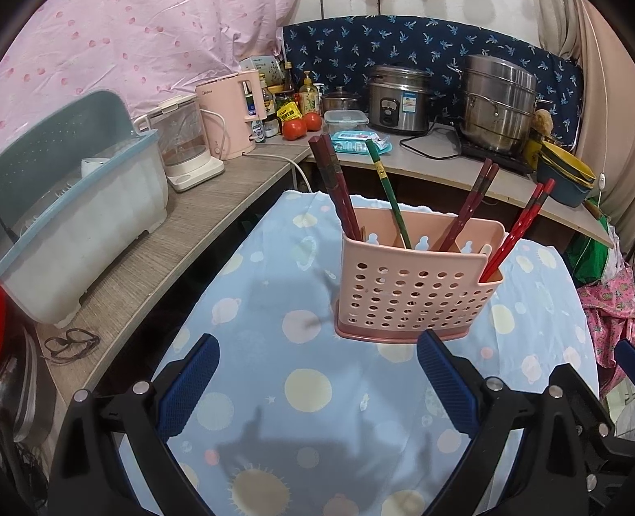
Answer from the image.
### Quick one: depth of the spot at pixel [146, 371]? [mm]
280

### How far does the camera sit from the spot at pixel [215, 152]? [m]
0.627

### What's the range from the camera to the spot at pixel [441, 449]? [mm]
188

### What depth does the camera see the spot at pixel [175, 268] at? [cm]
34.1

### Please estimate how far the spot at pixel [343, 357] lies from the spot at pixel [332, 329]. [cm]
4.0

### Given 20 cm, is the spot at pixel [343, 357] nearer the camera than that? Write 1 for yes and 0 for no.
0

